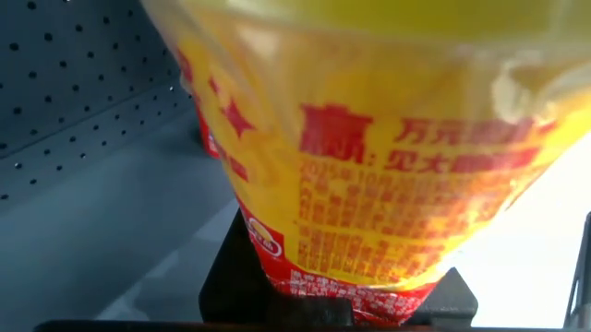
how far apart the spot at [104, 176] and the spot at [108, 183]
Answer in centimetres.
The Euclidean distance from the spot at [104, 176] to the spot at [108, 183] measures 0.9 cm.
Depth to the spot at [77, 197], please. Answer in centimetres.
The spot at [77, 197] appears at a camera distance of 32.9 cm.
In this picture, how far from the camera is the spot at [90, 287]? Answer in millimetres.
From the lens, the spot at [90, 287] is about 301 mm away.
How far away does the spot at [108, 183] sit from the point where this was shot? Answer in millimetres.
The spot at [108, 183] has a depth from the camera of 346 mm.
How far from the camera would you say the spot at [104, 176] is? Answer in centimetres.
The range from the camera to the spot at [104, 176] is 34.6 cm.
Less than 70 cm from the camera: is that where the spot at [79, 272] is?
Yes
